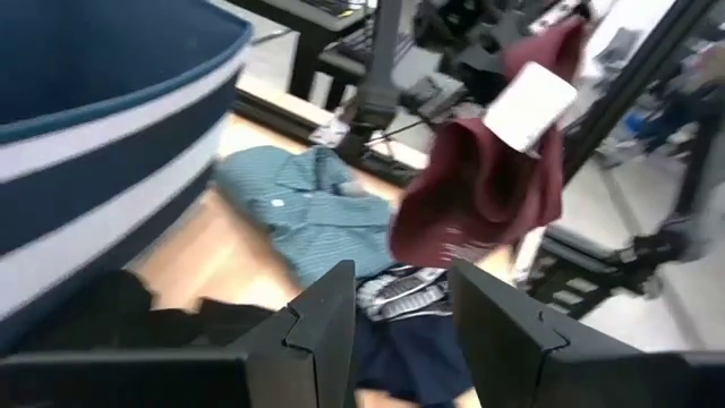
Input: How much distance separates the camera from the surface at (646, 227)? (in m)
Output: approx. 3.296 m
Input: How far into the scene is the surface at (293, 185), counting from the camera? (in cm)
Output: approx. 55.7 cm
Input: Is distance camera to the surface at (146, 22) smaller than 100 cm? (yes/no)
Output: yes
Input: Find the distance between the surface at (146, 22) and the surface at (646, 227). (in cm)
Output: approx. 403.3 cm
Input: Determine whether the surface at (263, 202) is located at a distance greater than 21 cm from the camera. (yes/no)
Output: yes
